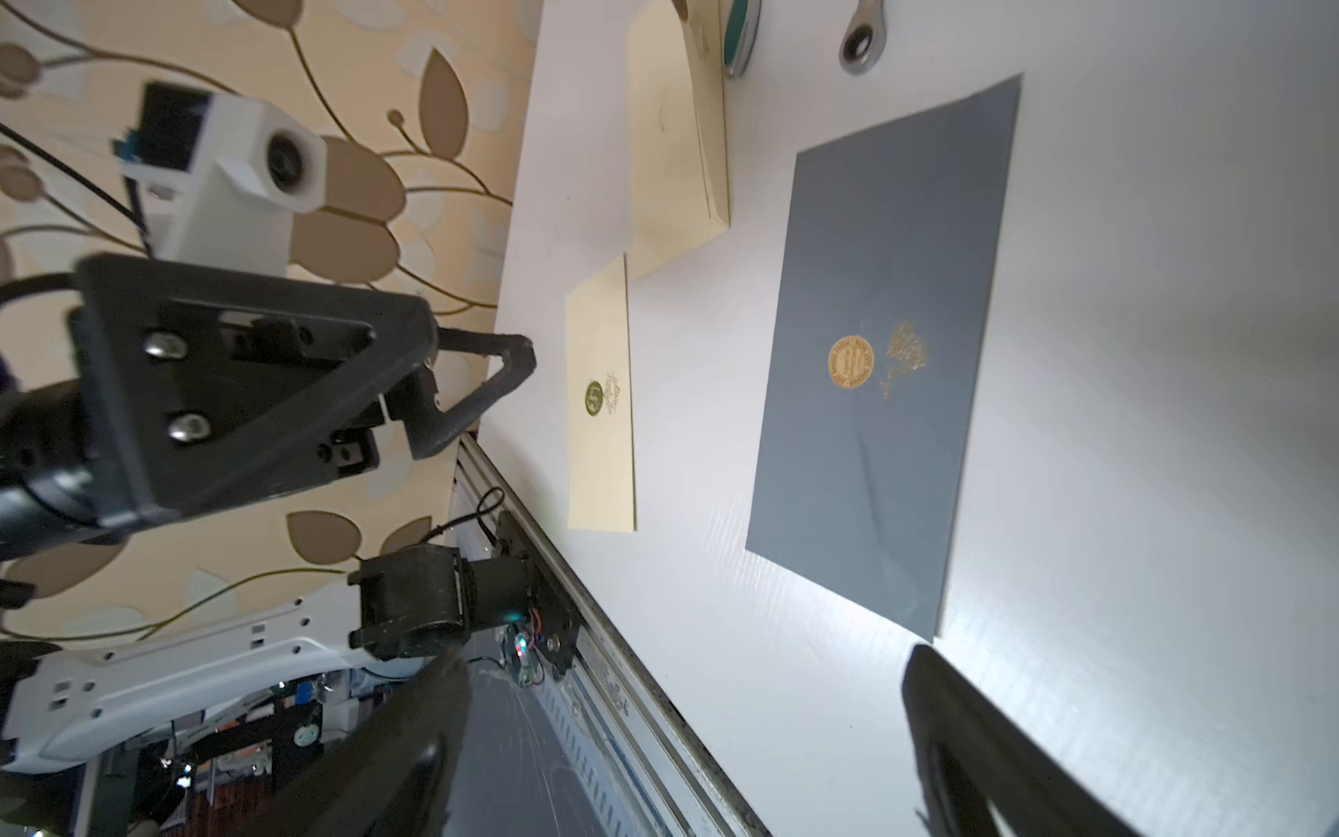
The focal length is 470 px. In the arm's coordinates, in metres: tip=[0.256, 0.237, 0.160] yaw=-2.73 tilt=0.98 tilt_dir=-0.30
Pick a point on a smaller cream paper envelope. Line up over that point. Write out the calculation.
Smaller cream paper envelope: pixel (602, 507)
Going straight down, the gripper lands at: (958, 570)
Offset right in the picture ≈ -0.285 m
Offset up in the picture ≈ 0.004 m
Picture right, in the arm's axes = (cos(yaw), sin(yaw)) = (cos(-2.73), sin(-2.73)) = (-0.916, -0.400)
Picture up, in the arm's axes = (-sin(yaw), cos(yaw)) = (0.400, -0.916)
Move = offset right × picture right + offset up × picture up = -0.285 × (-0.916, -0.400) + 0.004 × (0.400, -0.916) = (0.263, 0.110) m
New position = tip + move = (0.256, 0.237) + (0.263, 0.110) = (0.519, 0.347) m
Length of the move = √(0.263² + 0.110²) = 0.285 m
Lined up before moving (within 0.02 m)? 0.285 ≥ 0.02, so no
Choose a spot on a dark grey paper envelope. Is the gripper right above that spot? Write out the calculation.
Dark grey paper envelope: pixel (899, 193)
Going straight down, the gripper lands at: (958, 570)
Offset right in the picture ≈ -0.017 m
Offset up in the picture ≈ 0.162 m
Picture right, in the arm's axes = (cos(yaw), sin(yaw)) = (cos(-2.73), sin(-2.73)) = (-0.916, -0.400)
Picture up, in the arm's axes = (-sin(yaw), cos(yaw)) = (0.400, -0.916)
Move = offset right × picture right + offset up × picture up = -0.017 × (-0.916, -0.400) + 0.162 × (0.400, -0.916) = (0.080, -0.142) m
New position = tip + move = (0.256, 0.237) + (0.080, -0.142) = (0.336, 0.095) m
Length of the move = √(0.080² + (-0.142)²) = 0.163 m
Lined up (within 0.02 m)? 0.163 ≥ 0.02, so no
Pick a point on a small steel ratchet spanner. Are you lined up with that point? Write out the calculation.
Small steel ratchet spanner: pixel (862, 44)
Going straight down, the gripper lands at: (958, 570)
Offset right in the picture ≈ -0.031 m
Offset up in the picture ≈ 0.243 m
Picture right, in the arm's axes = (cos(yaw), sin(yaw)) = (cos(-2.73), sin(-2.73)) = (-0.916, -0.400)
Picture up, in the arm's axes = (-sin(yaw), cos(yaw)) = (0.400, -0.916)
Move = offset right × picture right + offset up × picture up = -0.031 × (-0.916, -0.400) + 0.243 × (0.400, -0.916) = (0.126, -0.210) m
New position = tip + move = (0.256, 0.237) + (0.126, -0.210) = (0.382, 0.027) m
Length of the move = √(0.126² + (-0.210)²) = 0.245 m
Lined up (within 0.02 m)? 0.245 ≥ 0.02, so no
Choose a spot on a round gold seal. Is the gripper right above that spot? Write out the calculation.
Round gold seal: pixel (853, 353)
Going straight down, the gripper lands at: (958, 570)
Offset right in the picture ≈ -0.044 m
Offset up in the picture ≈ 0.094 m
Picture right, in the arm's axes = (cos(yaw), sin(yaw)) = (cos(-2.73), sin(-2.73)) = (-0.916, -0.400)
Picture up, in the arm's axes = (-sin(yaw), cos(yaw)) = (0.400, -0.916)
Move = offset right × picture right + offset up × picture up = -0.044 × (-0.916, -0.400) + 0.094 × (0.400, -0.916) = (0.078, -0.069) m
New position = tip + move = (0.256, 0.237) + (0.078, -0.069) = (0.334, 0.168) m
Length of the move = √(0.078² + (-0.069)²) = 0.104 m
Lined up (within 0.02 m)? 0.104 ≥ 0.02, so no
